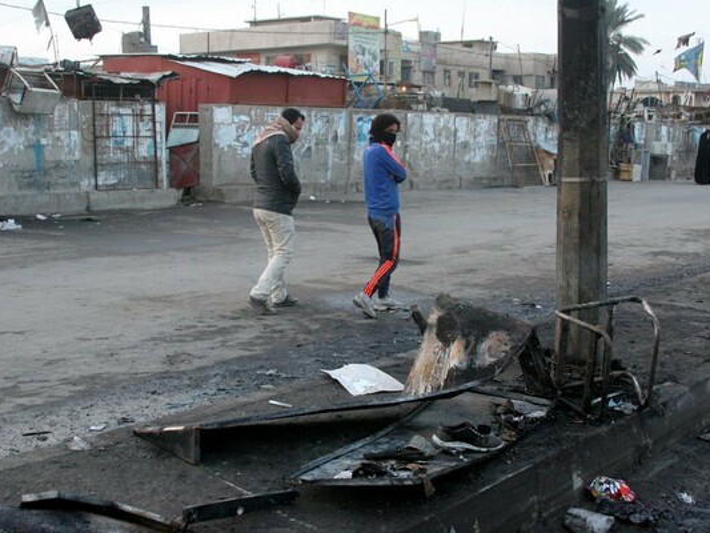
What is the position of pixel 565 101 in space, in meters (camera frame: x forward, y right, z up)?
(5.38, 1.22, 0.96)

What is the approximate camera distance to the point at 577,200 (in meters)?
5.37

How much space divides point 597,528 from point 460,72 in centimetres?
5788

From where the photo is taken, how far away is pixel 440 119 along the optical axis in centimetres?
2596

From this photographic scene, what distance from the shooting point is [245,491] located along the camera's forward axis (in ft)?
12.7

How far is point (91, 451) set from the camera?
4.28 metres

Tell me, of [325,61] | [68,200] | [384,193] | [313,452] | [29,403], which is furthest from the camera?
[325,61]

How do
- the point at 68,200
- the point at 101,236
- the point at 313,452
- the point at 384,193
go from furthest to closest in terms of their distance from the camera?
1. the point at 68,200
2. the point at 101,236
3. the point at 384,193
4. the point at 313,452

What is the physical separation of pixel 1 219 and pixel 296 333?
963cm

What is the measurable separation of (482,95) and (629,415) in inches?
1209

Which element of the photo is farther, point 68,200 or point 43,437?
point 68,200

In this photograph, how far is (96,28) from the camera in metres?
22.7

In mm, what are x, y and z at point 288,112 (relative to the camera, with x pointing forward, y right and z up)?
(8277, -598, 1381)

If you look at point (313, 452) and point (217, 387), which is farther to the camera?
point (217, 387)

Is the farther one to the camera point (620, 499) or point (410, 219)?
point (410, 219)

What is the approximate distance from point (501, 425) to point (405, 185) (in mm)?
20132

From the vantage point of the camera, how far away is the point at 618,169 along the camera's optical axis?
33765 millimetres

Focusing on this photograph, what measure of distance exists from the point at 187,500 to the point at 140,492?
219 millimetres

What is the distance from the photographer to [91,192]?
1712cm

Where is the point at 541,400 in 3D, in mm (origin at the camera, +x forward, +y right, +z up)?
(5079, 1025, -736)

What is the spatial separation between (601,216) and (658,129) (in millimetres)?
33821

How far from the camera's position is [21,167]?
16001mm

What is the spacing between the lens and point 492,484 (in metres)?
3.98
